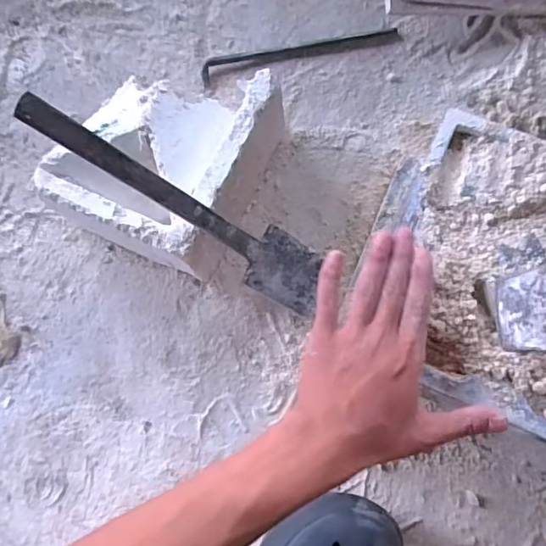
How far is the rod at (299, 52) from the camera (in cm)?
59.7
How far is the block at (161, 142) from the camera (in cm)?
52.7
